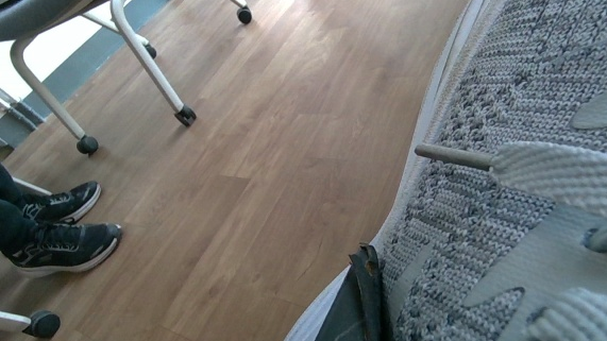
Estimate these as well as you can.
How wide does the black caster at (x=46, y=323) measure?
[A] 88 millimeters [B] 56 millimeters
B
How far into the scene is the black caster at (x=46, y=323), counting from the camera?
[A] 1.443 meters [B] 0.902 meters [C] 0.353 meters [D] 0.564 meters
B
